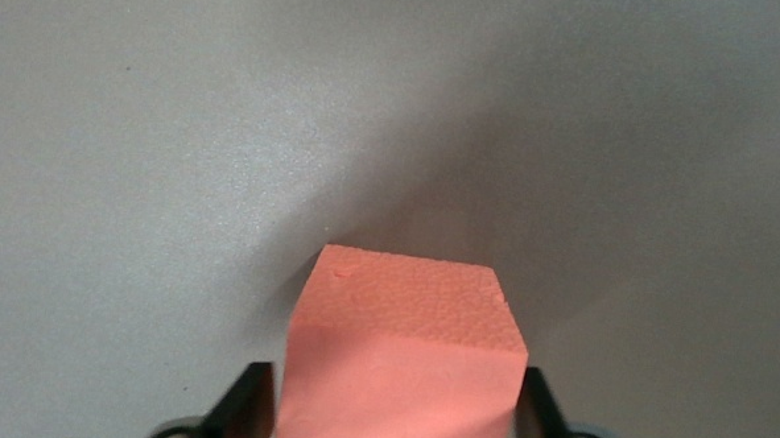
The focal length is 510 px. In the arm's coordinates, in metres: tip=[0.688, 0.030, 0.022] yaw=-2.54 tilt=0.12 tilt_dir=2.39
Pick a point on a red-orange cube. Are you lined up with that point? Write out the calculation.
Red-orange cube: pixel (397, 395)
Going straight down, the gripper lands at: (394, 400)
Offset right in the image ≈ 0.003 m
Offset up in the image ≈ 0.022 m
Image right, in the arm's axes = (cos(yaw), sin(yaw)) = (cos(-2.54), sin(-2.54)) = (-0.824, -0.566)
Image up, in the arm's axes = (-sin(yaw), cos(yaw)) = (0.566, -0.824)
Move = offset right * image right + offset up * image up = 0.003 * (-0.824, -0.566) + 0.022 * (0.566, -0.824) = (0.010, -0.020) m
Goal = tip + move = (0.688, 0.030) + (0.010, -0.020) = (0.698, 0.010) m
Length of the move = sqrt(0.010^2 + (-0.020)^2) = 0.022 m
Lined up (within 0.02 m)? 0.022 >= 0.02, so no
